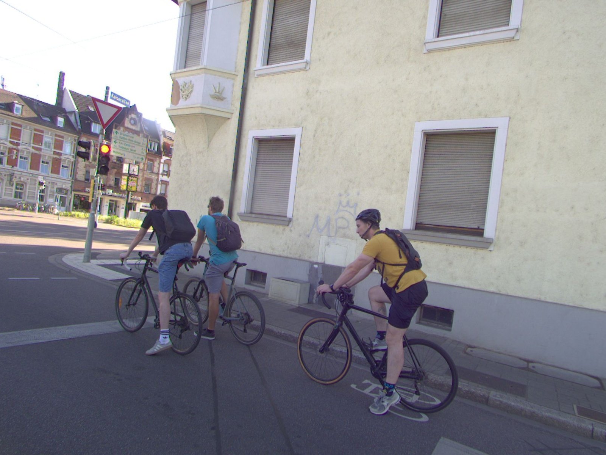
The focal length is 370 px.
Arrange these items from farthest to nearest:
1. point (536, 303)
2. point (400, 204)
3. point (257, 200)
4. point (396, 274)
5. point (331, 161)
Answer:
point (257, 200) > point (331, 161) > point (400, 204) > point (536, 303) > point (396, 274)

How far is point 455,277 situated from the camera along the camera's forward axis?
246 inches

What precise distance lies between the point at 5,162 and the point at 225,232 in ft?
190

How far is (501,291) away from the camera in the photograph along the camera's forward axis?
19.3 feet

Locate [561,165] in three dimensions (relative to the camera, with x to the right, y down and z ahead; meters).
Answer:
(3.92, -0.91, 5.57)

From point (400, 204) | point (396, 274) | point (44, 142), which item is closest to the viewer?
point (396, 274)

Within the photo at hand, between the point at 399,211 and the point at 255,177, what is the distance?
12.2 ft

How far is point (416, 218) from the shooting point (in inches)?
268

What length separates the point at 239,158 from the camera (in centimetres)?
910

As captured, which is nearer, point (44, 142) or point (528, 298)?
point (528, 298)

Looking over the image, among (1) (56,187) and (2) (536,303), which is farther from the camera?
(1) (56,187)

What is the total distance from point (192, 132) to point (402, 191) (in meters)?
5.91

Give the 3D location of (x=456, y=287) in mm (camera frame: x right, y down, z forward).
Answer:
(2574, 977, 6172)

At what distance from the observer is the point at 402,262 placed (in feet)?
11.6

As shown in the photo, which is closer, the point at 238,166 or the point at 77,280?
the point at 77,280

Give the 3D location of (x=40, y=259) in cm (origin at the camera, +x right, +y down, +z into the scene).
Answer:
(-688, 82, 1001)

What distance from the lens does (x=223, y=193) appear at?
9.36 metres

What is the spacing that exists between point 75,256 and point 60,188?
51.5 meters

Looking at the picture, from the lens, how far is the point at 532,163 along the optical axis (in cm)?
579

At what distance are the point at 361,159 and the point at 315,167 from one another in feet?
3.44

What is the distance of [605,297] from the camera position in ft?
16.9

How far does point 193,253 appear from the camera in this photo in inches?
177

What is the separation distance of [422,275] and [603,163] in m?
3.89
